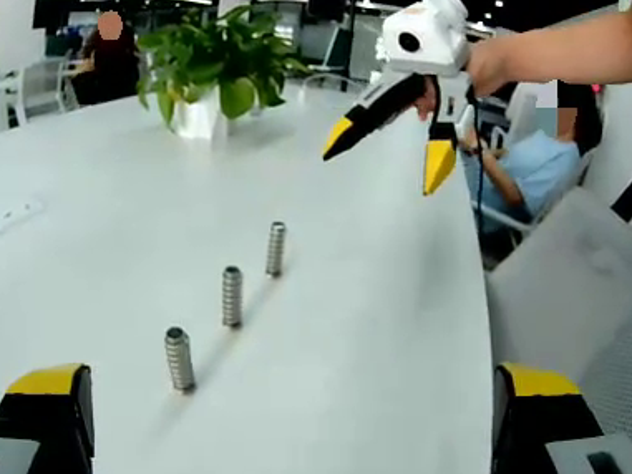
I'd like the distance from the camera to the spot at (289,106). Measure in mm. Tell me briefly.
The spot at (289,106) sits about 1173 mm away.
Say the depth of the spot at (38,310). Measure in mm. Tell me briefly.
241 mm or so.
What is the depth separation between the spot at (544,53) and the spot at (32,203), the farther of the two in mm? Tell me briefly.
Roughly 107 mm.
Find the distance between the spot at (188,292) and the camera. Measure in mm. Tell me briefly.
Its depth is about 309 mm.
depth check: the spot at (287,206) vs the spot at (277,262), which is farther
Tell me briefly.
The spot at (287,206), by depth.
what is distance between the spot at (32,203) and the spot at (544,53)
Measure in mm. Tell me briefly.
Approximately 691 mm.
Checking: how far is the spot at (277,262) from the spot at (287,206) in mm? Tell me briefly.
Somewhere around 168 mm.
